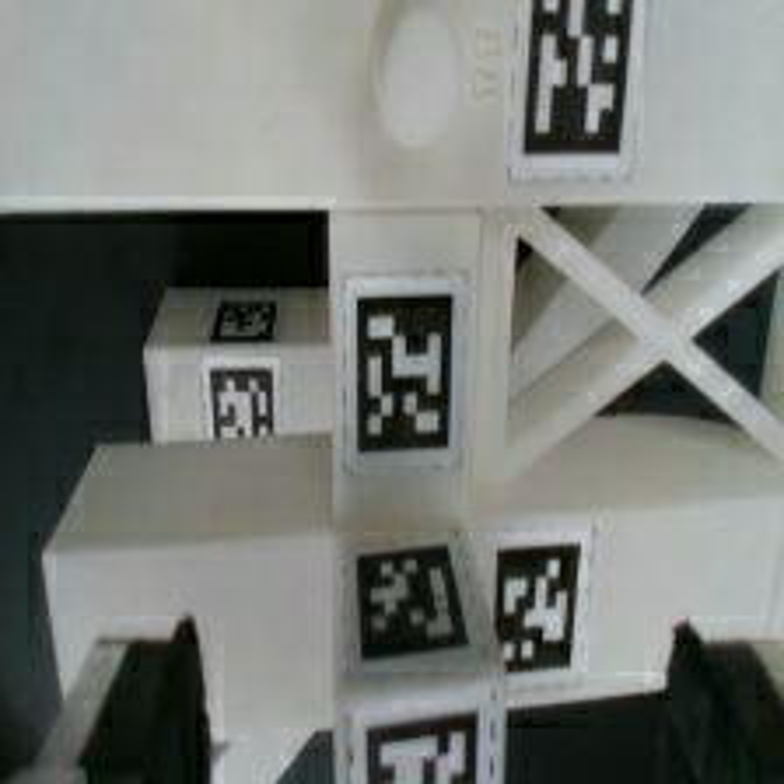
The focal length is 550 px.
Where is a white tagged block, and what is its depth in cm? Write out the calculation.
Position in the image: (421, 677)
Opposite edges: (337, 658), (498, 658)
Size in the image = 498 − 337 = 161 px
Actual size ≈ 3.0 cm
Depth = focal length × actual size ÷ size in the image = 550 × 3.0 ÷ 161 = 10.2 cm
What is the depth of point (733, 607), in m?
0.14
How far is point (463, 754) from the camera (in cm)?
10.3
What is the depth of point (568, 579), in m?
0.13
